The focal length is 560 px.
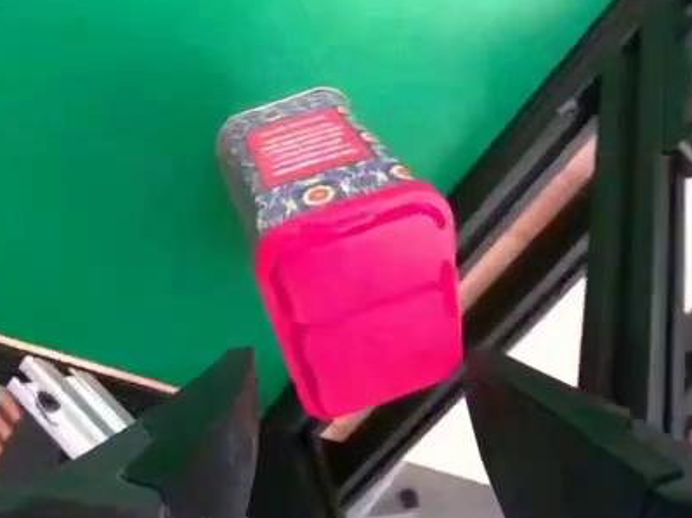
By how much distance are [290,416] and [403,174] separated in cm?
15.4

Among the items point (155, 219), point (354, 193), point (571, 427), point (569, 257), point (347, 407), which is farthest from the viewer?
point (569, 257)

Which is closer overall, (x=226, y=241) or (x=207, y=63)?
(x=207, y=63)

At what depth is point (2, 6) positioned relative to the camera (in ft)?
0.477

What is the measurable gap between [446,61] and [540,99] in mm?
41

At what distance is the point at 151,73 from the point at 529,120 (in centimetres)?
13.1

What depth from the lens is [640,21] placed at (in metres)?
0.198

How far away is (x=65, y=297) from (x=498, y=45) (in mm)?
175

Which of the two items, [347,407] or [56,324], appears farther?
[56,324]

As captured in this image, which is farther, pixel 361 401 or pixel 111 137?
pixel 111 137

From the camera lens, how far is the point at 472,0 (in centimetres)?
18.4

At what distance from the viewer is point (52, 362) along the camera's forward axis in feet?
0.693

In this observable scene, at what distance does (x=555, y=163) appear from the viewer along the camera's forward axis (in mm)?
214

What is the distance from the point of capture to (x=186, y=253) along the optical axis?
0.204 m

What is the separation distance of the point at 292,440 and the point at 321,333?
129 mm

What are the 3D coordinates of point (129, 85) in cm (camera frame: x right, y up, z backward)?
(-6.4, 5.1, -16.6)

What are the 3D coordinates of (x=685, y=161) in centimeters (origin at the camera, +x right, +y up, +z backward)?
(10.3, 2.9, -17.7)

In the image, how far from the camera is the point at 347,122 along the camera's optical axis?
0.516 feet

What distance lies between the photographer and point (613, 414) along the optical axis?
78 millimetres

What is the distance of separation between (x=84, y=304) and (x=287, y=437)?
0.339ft

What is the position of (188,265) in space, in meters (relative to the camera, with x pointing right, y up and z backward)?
(-0.058, -0.003, -0.207)

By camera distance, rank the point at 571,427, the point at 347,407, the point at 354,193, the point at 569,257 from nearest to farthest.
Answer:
the point at 571,427, the point at 354,193, the point at 347,407, the point at 569,257

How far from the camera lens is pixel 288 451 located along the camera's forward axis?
240 mm
